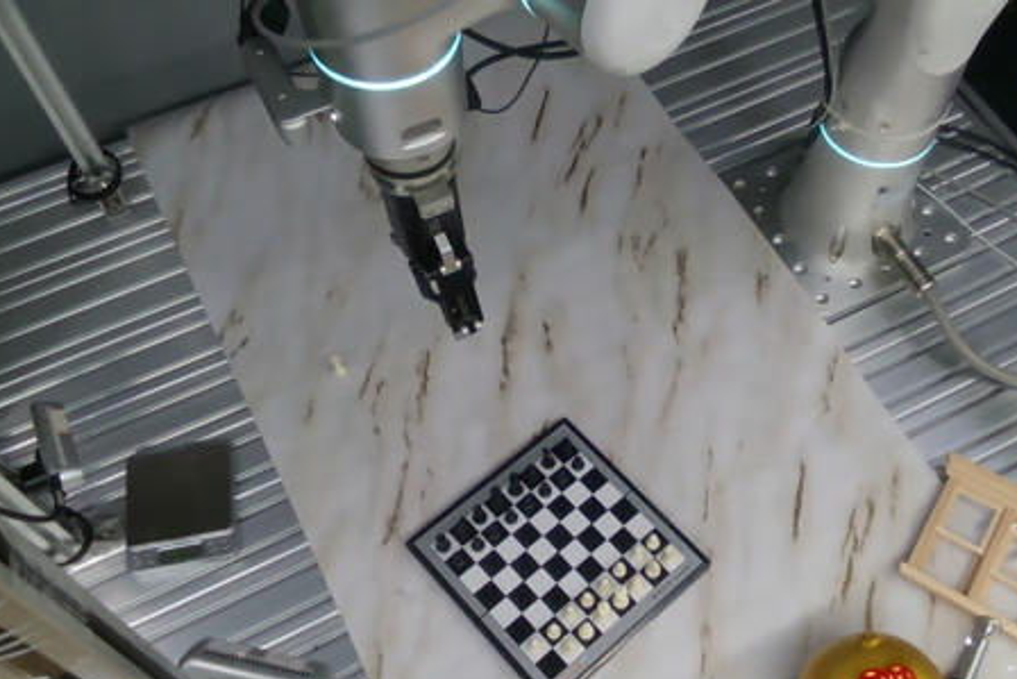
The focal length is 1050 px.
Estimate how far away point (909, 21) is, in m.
0.91
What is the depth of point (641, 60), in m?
0.65
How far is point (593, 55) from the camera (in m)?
0.64
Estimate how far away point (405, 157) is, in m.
0.74
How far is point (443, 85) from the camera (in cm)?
70.6
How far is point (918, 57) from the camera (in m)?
0.95
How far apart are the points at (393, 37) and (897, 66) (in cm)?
52.0
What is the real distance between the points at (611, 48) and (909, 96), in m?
0.47
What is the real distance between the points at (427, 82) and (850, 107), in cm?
50.3
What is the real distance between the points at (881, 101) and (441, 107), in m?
0.48
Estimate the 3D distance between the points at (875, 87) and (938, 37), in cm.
8.8
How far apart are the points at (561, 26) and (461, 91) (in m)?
0.12
